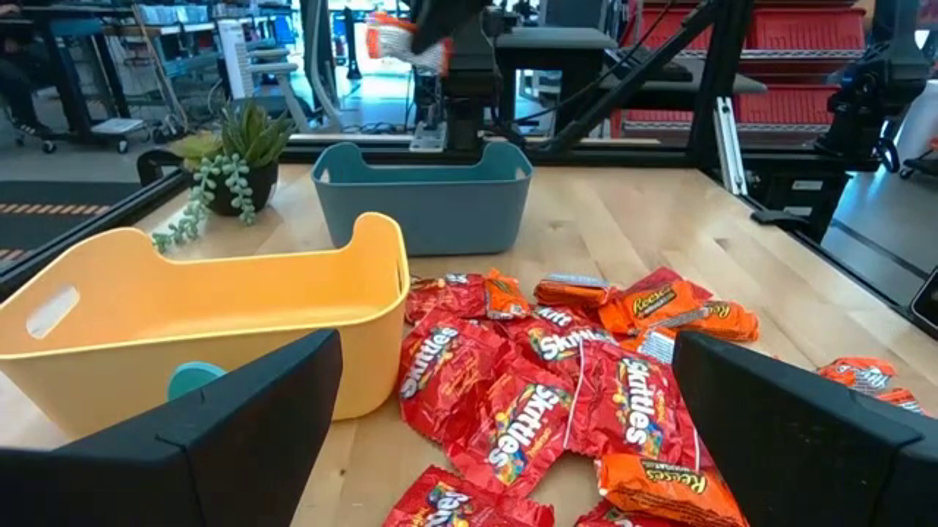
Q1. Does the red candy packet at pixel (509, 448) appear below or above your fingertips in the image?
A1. Below

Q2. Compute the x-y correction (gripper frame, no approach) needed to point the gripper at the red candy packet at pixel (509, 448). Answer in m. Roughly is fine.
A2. 0.01 m right; 0.12 m down

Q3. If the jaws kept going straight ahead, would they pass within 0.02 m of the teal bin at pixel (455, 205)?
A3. No

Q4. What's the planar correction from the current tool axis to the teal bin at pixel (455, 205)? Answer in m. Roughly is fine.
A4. 0.03 m left; 0.04 m down

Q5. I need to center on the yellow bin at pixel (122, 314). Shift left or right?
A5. Left

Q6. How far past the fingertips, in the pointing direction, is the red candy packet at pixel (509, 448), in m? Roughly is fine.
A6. 0.11 m

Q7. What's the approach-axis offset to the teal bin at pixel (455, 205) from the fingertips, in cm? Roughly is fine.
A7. 32 cm

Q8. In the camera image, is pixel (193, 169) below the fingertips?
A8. No

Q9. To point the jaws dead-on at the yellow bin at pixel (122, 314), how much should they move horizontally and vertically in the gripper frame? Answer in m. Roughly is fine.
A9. 0.25 m left; 0.08 m down

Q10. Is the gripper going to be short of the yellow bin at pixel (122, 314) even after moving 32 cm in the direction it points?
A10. No

